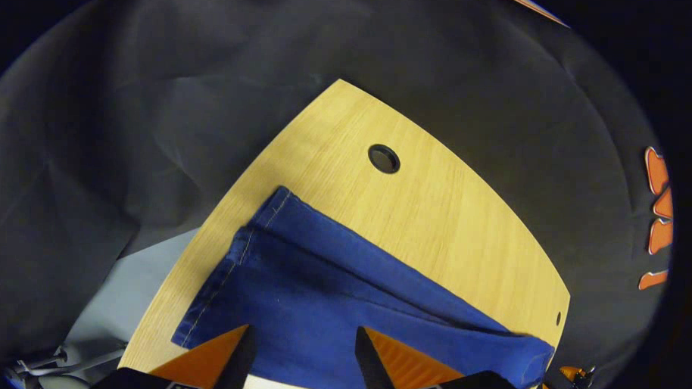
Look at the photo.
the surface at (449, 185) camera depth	423 mm.
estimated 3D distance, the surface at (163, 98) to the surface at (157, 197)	385 mm.
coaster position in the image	Not found.
